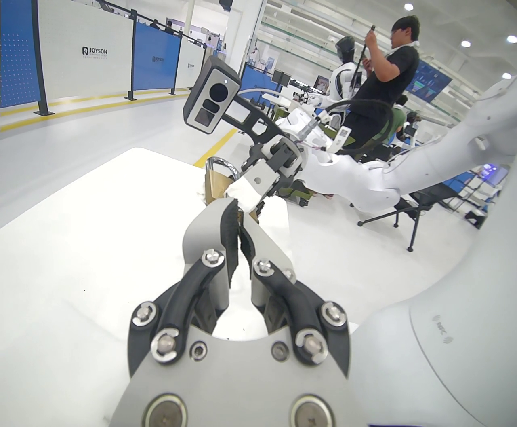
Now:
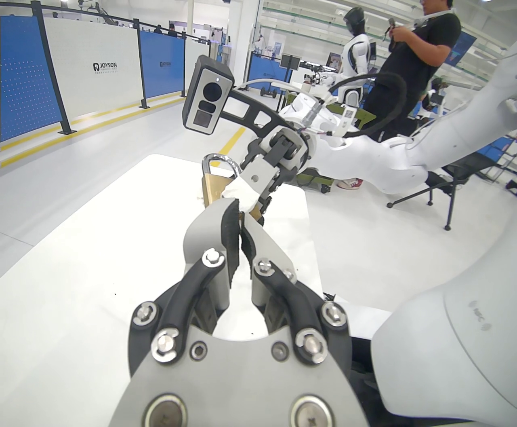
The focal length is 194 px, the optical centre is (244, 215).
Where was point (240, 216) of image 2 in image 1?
moved
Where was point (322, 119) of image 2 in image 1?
[315, 135]
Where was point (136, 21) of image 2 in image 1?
[133, 12]
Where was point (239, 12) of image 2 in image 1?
[237, 22]
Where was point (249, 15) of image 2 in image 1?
[246, 26]
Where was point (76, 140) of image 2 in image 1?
[53, 123]
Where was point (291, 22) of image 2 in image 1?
[286, 40]
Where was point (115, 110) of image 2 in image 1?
[99, 97]
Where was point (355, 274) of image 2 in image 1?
[325, 286]
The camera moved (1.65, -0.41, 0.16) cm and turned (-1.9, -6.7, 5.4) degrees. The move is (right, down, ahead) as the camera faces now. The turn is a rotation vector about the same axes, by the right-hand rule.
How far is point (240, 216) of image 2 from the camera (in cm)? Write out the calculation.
Match in image 1: it moved, so can't triangulate
Depth by eye ≈ 12.7 cm
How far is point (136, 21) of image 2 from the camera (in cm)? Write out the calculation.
Match in image 1: (133, 12)
Lens distortion: too large to triangulate
Depth by eye ≈ 235.9 cm
